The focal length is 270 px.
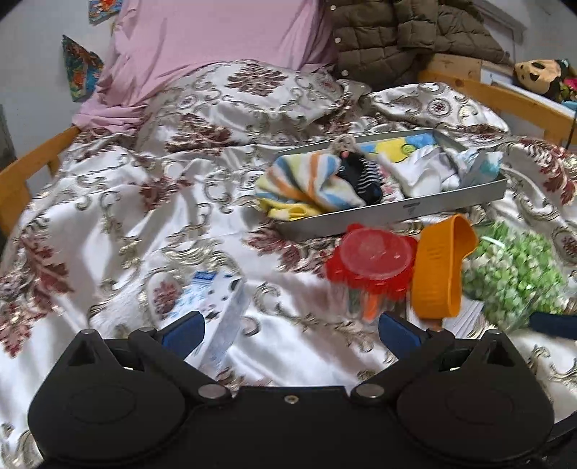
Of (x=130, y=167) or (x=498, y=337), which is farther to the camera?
(x=130, y=167)

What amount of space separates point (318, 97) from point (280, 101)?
0.361 feet

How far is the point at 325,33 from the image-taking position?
90.6cm

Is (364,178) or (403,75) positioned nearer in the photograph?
(364,178)

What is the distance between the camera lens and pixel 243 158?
59.2 centimetres

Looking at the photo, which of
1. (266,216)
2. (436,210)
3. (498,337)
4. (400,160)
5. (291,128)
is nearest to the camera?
(498,337)

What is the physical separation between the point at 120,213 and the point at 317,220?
26.6 centimetres

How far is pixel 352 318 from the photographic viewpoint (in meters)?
0.259

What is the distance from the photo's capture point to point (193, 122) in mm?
567

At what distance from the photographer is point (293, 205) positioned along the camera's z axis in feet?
1.118

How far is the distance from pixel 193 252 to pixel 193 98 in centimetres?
53.9

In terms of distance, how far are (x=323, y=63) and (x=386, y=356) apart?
4.012ft

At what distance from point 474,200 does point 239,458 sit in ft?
1.363

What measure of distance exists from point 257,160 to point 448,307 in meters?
0.518

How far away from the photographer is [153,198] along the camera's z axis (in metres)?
0.389

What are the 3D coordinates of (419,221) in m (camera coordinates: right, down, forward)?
(0.174, -0.038, 0.339)

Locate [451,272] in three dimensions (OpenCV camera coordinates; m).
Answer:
(0.134, 0.020, 0.198)

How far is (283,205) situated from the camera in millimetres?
346

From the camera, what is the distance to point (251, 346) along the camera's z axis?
23.2 cm

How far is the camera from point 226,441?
1.71 inches

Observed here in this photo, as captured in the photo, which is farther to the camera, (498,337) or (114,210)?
(114,210)

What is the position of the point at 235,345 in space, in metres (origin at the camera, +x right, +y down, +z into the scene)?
(-0.052, 0.089, 0.236)

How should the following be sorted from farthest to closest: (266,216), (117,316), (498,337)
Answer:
(266,216) > (117,316) > (498,337)
